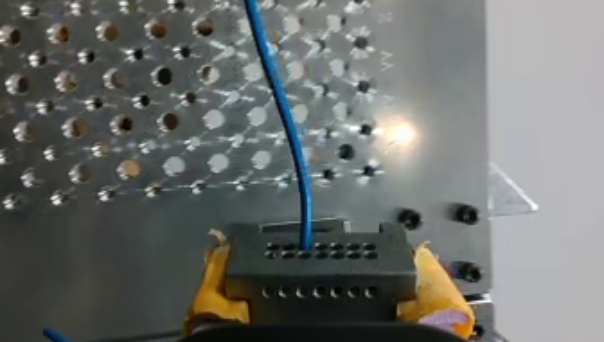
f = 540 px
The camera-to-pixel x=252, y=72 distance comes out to 247mm.
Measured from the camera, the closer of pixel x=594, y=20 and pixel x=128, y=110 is pixel x=128, y=110.
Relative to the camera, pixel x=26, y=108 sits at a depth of 236mm.
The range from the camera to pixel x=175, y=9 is 241mm.
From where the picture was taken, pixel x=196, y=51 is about 243mm away.
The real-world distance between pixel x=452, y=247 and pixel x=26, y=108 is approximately 207mm.
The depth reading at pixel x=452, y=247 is 270mm.
